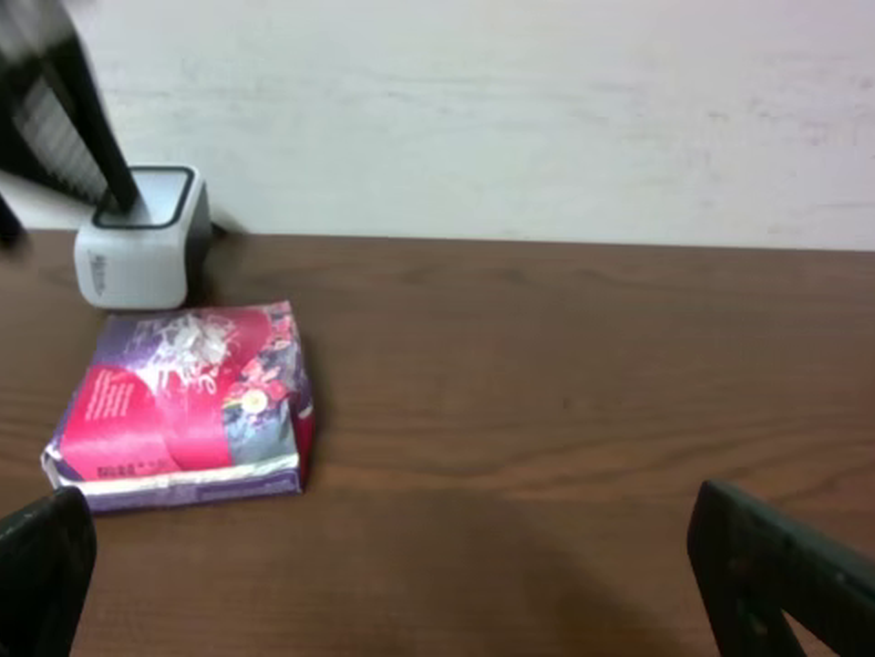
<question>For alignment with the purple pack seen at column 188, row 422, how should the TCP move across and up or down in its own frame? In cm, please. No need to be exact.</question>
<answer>Left by 9 cm; down by 9 cm.</answer>
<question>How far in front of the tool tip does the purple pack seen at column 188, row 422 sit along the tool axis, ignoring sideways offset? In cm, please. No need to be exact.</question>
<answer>17 cm.</answer>
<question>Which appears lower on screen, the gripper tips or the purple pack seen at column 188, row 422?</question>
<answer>The gripper tips.</answer>
